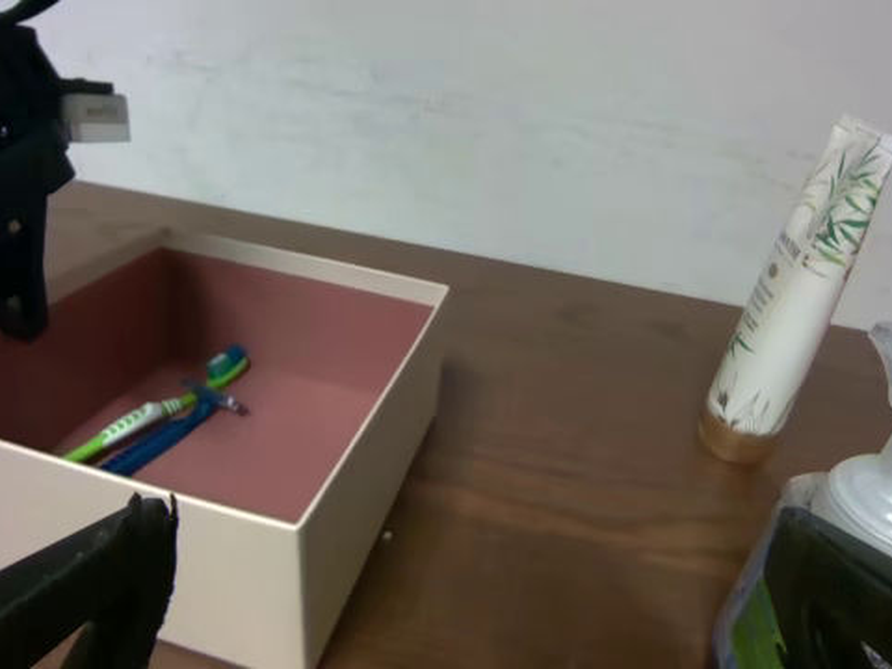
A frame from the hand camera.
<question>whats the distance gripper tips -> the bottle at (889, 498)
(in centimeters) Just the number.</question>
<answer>15.8</answer>
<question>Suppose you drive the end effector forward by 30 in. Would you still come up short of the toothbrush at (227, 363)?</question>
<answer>No</answer>
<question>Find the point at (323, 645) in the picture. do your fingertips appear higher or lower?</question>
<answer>Higher</answer>
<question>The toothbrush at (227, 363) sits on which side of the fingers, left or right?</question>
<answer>left</answer>
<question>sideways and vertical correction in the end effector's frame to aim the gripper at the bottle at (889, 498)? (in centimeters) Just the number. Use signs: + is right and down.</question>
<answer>[12.9, 5.2]</answer>
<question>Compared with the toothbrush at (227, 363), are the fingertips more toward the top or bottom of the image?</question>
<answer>Bottom</answer>
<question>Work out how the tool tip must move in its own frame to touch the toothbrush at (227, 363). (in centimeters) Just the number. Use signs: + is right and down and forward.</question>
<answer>[-15.7, 10.8, 27.2]</answer>
